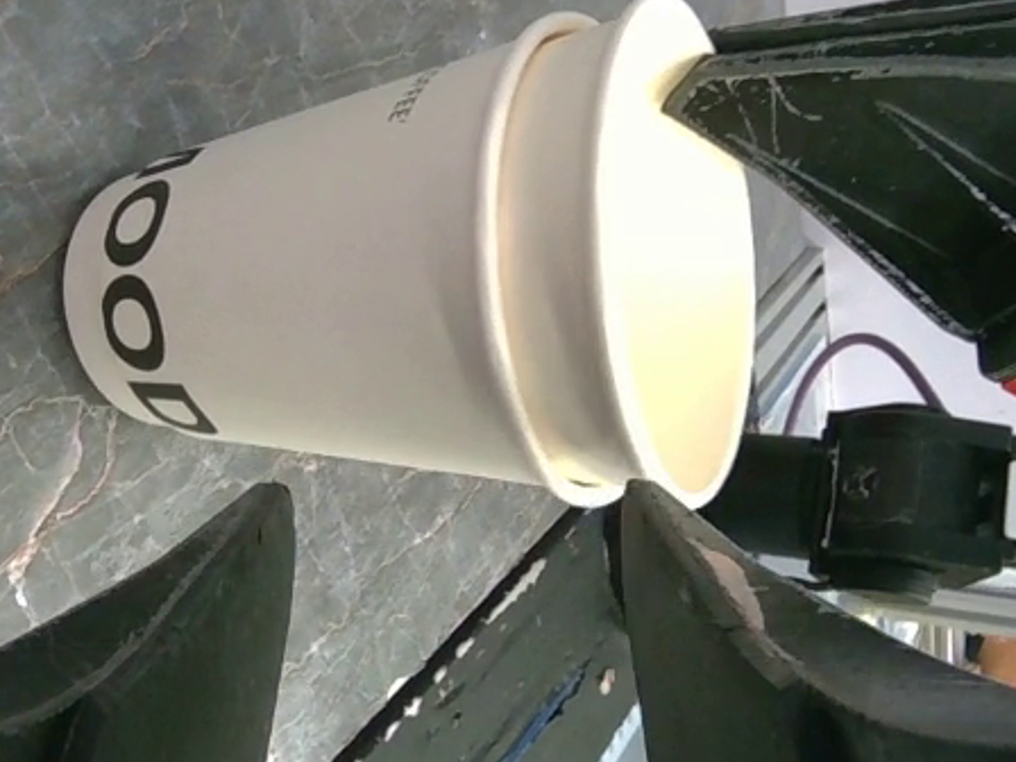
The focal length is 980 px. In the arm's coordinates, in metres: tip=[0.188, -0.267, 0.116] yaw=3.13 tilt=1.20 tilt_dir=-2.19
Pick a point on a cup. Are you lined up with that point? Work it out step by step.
Cup: pixel (352, 291)
Spot straight below the gripper: (38, 471)
Error right in the picture ≈ -0.004 m
Error up in the picture ≈ 0.033 m
Picture right, in the arm's axes = (cos(yaw), sin(yaw)) = (cos(3.13), sin(3.13)) = (-1.000, 0.012)
Picture up, in the arm's axes = (-sin(yaw), cos(yaw)) = (-0.012, -1.000)
Move = error right × picture right + error up × picture up = -0.004 × (-1.000, 0.012) + 0.033 × (-0.012, -1.000) = (0.004, -0.033) m
Target = tip + move = (0.188, -0.267) + (0.004, -0.033) = (0.192, -0.300) m
Length of the move = √(0.004² + (-0.033)²) = 0.033 m
Lined up (within 0.02 m)? 0.033 ≥ 0.02, so no
